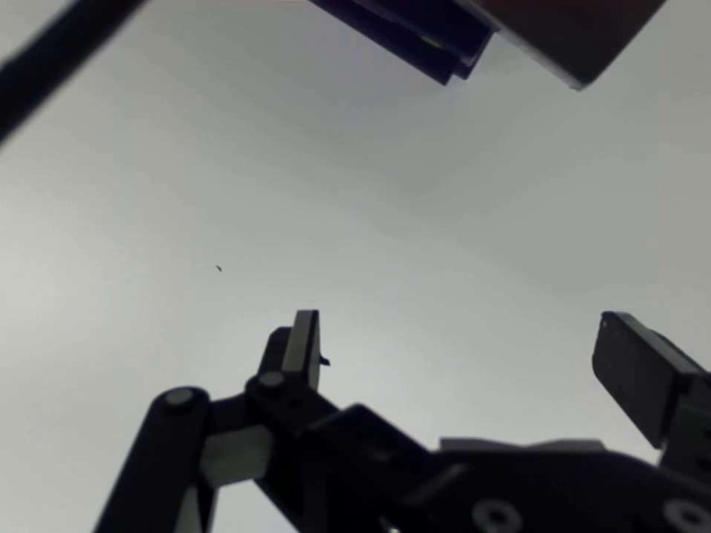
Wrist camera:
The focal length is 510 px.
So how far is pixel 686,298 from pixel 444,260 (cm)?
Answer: Best guess: 12.9cm.
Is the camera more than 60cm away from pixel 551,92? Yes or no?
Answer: No
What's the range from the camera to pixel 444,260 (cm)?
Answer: Maybe 28.4cm.
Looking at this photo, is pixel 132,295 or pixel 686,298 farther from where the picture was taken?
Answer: I think pixel 132,295.
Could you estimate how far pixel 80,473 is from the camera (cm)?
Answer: It's roughly 37.3cm from the lens.
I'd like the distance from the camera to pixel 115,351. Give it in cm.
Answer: About 33.5cm from the camera.
